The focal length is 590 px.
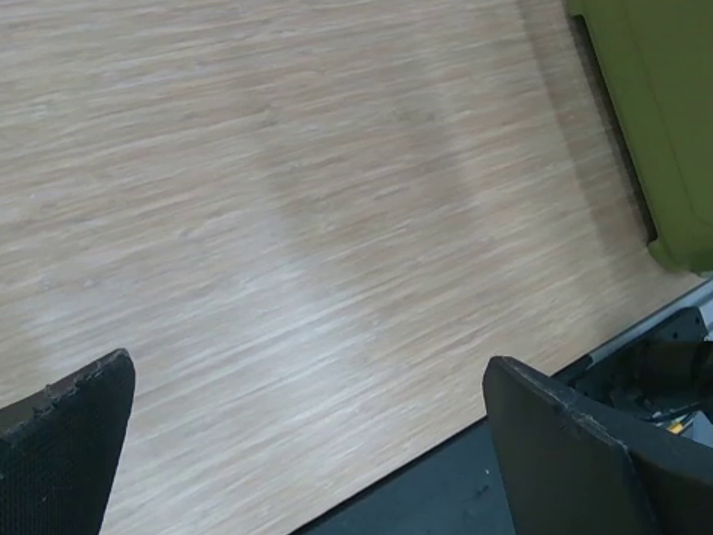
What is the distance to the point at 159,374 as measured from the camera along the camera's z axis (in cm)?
36.8

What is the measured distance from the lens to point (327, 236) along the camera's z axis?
0.439 metres

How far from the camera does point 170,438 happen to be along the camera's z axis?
36.5 cm

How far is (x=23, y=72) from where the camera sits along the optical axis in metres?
0.355

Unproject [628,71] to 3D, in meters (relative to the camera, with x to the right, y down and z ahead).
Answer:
(0.249, -0.179, 0.559)

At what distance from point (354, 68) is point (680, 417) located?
463 mm

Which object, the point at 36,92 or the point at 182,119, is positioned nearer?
the point at 36,92

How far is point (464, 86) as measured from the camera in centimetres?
52.2

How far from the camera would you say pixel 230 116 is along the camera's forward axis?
0.416 m

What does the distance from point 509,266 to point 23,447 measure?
46.8 cm

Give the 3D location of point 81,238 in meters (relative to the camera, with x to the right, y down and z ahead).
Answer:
(-0.170, -0.018, 0.358)

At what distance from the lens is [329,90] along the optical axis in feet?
1.500

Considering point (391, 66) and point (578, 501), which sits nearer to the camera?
point (578, 501)

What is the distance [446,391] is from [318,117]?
234mm

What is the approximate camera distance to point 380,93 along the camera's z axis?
0.479m

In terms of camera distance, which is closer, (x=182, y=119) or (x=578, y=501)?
(x=578, y=501)

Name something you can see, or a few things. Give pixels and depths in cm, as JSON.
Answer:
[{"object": "tub", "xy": [686, 113], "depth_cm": 52.2}]

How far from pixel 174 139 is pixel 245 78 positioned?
0.071 metres
